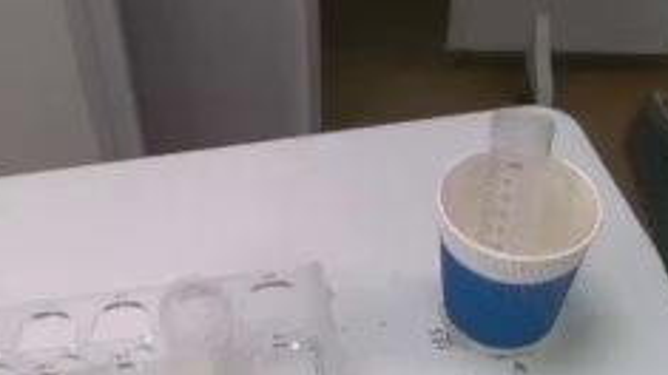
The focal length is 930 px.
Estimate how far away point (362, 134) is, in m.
0.619
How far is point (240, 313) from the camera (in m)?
0.444
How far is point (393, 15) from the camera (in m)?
1.904
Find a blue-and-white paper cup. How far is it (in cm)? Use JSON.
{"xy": [504, 285], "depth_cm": 43.6}
